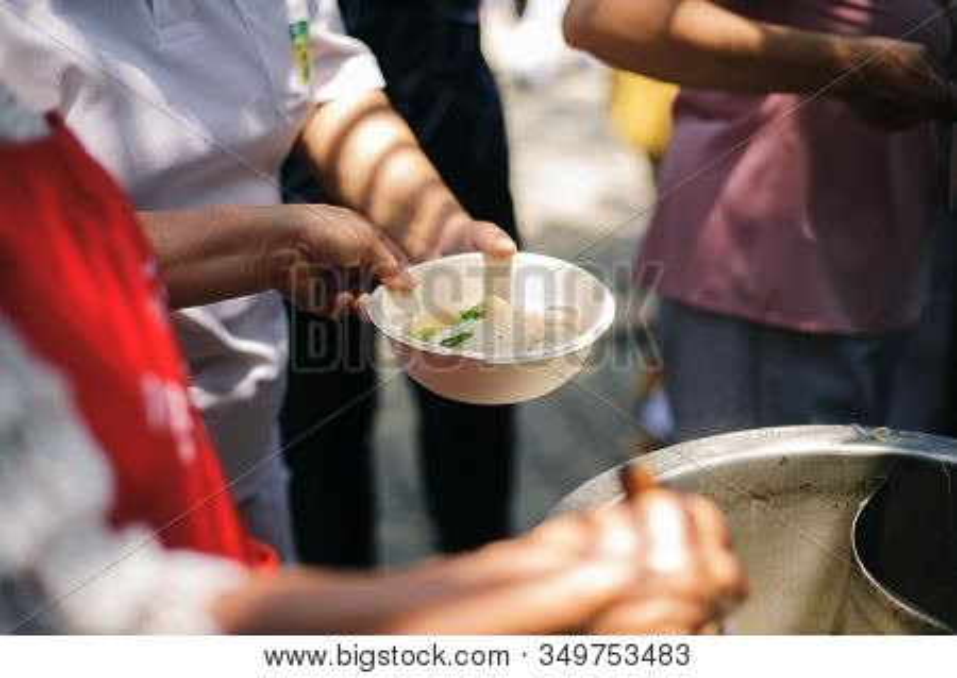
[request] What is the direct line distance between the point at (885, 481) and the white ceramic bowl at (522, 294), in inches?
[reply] 11.4 in
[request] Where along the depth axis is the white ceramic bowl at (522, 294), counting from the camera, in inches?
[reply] 43.9 in
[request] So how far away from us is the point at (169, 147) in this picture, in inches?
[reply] 40.9 in
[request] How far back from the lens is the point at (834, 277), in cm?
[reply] 124.1 cm
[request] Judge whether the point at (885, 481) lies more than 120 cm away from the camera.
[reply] No
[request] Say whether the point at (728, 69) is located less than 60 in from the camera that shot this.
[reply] Yes
